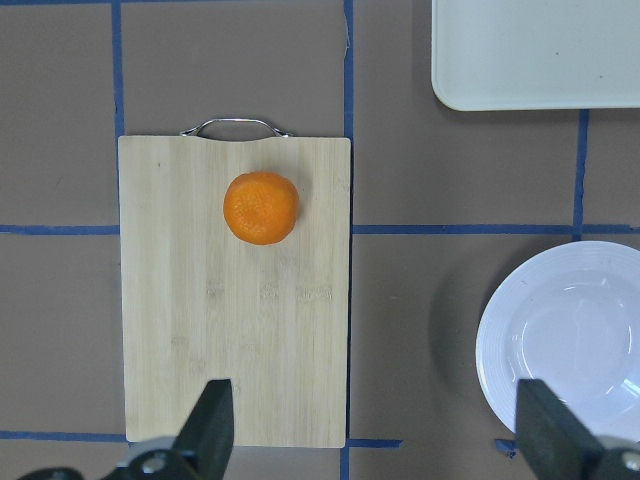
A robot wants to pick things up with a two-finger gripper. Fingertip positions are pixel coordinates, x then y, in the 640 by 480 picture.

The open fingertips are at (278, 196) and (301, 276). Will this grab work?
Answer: No

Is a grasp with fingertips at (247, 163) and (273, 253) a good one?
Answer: Yes

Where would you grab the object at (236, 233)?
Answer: [[253, 162], [274, 253]]

